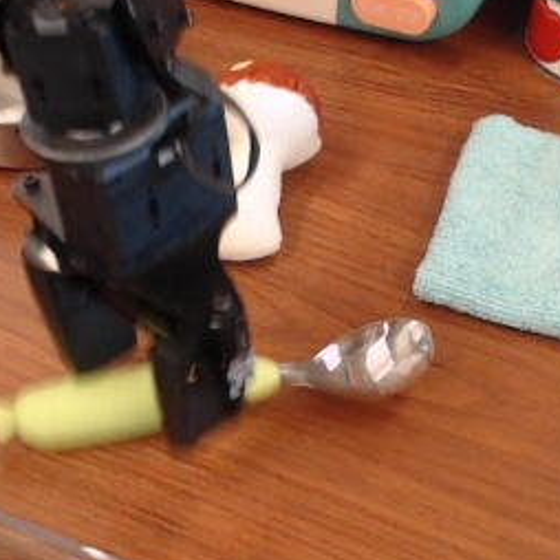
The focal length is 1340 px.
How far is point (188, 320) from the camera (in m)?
0.382
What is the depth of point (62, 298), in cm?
43.0
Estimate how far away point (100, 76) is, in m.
0.352
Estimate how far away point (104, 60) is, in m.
0.349
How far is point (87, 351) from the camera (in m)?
0.447
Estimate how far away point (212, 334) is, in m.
0.386
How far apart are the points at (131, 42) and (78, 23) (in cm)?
1.9
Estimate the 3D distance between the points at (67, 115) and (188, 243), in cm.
5.4
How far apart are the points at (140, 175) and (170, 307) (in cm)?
4.4
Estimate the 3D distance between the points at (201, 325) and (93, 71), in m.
0.077
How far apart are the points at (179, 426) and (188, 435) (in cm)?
0.4
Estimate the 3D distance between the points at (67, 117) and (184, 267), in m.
0.054
